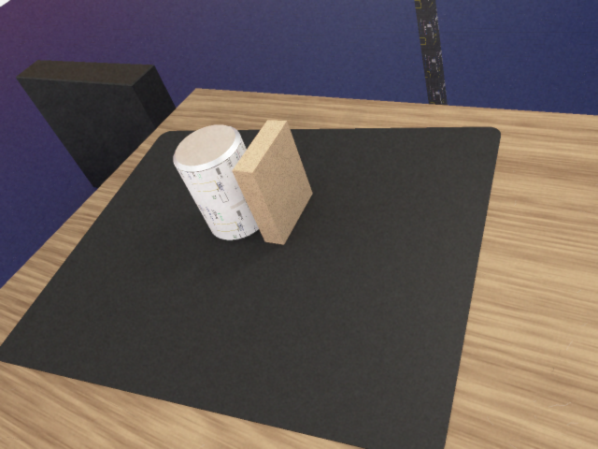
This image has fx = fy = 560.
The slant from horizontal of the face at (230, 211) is 90 deg.
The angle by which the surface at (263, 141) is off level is 0 deg.
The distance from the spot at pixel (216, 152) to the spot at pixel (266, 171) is 2.2 inches.
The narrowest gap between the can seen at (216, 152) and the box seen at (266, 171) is 0.4 inches.
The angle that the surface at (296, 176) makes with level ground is 90 deg.
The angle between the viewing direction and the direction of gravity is 47 deg.
